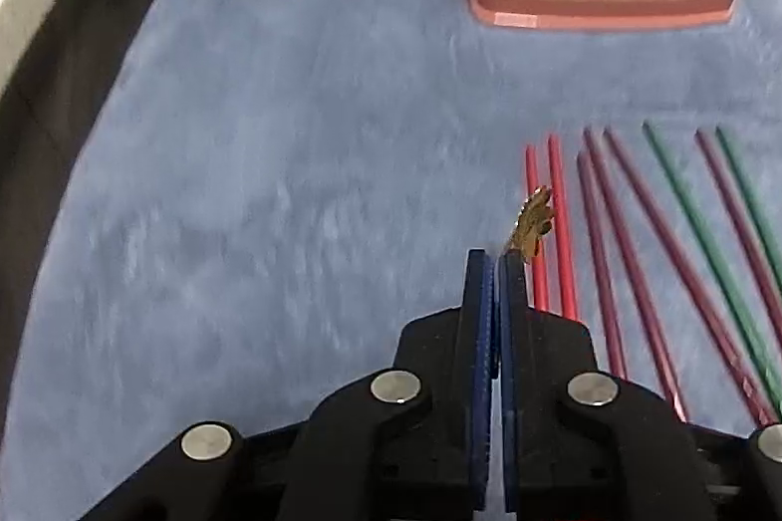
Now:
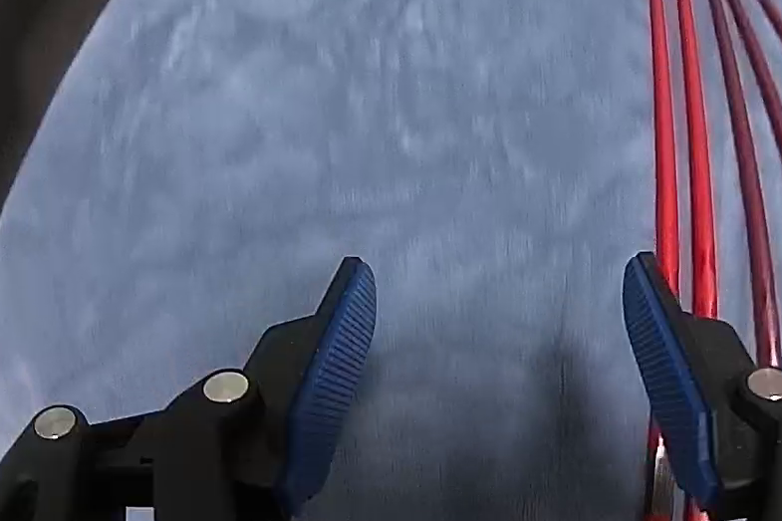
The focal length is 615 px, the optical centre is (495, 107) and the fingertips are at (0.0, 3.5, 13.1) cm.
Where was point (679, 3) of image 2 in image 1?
[554, 186]
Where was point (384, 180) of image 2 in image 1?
[323, 375]
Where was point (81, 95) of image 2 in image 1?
[58, 301]
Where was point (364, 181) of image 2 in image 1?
[308, 377]
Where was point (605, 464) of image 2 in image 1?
out of view
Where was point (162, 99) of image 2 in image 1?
[131, 308]
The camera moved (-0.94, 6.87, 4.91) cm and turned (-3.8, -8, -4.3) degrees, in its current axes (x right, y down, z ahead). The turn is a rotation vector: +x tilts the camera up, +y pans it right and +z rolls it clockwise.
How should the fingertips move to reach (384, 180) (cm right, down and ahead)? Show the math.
Match in image 1: (323, 375)
Lens distortion: too large to triangulate
Depth by eye: about 20.2 cm
Right of the camera = (x - centre x) * depth / focal length = (384 - 495) * 20.2 / 615 = -3.6 cm
Down from the camera = (y - centre y) * depth / focal length = (180 - 107) * 20.2 / 615 = 2.4 cm
Offset = (right, down, depth) - fingertips = (-3.6, 2.4, 20.2) - (0.0, 3.5, 13.1) = (-3.6, -1.1, 7.1) cm
Between the fingers? no
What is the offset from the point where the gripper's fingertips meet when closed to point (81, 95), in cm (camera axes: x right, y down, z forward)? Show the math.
Match in image 1: (58, 301)
Lens distortion: too large to triangulate
Depth by eye: about 21.7 cm
Right of the camera: about -17.5 cm
Down from the camera: about -0.5 cm
Offset = (right, down, depth) - fingertips = (-17.5, -0.5, 21.7) - (0.0, 3.5, 13.1) = (-17.5, -4.0, 8.6) cm
Between the fingers? no
